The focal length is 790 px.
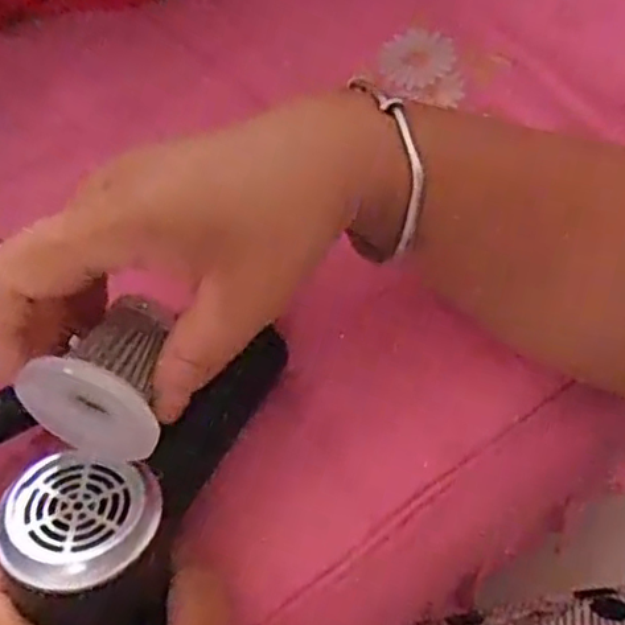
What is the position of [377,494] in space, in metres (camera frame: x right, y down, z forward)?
(0.029, 0.079, 0.353)

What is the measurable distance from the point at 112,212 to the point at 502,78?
27.9 cm

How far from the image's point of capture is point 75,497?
0.29m

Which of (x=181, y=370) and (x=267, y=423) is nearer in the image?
(x=181, y=370)

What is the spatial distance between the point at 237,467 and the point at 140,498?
0.222 feet

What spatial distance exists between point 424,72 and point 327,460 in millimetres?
235

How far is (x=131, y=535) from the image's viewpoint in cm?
28.0

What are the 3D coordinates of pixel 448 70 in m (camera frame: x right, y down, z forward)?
(0.079, -0.140, 0.446)

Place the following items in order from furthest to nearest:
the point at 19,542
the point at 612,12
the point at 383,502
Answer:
the point at 612,12 → the point at 383,502 → the point at 19,542

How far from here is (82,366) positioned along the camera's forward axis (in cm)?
26.7

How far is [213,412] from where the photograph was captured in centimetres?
35.3

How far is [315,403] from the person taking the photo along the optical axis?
0.36 m

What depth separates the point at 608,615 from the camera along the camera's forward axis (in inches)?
15.51

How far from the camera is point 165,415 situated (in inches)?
11.05

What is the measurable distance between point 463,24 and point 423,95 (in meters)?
0.06

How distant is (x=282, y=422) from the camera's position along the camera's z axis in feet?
1.17

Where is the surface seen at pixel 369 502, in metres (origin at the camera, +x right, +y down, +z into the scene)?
(0.025, 0.083, 0.353)

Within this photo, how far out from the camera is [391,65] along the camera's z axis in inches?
18.20

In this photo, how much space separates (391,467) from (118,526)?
0.13 meters

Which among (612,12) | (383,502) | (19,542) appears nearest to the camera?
(19,542)

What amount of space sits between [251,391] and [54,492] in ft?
0.32

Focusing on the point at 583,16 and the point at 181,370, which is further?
the point at 583,16
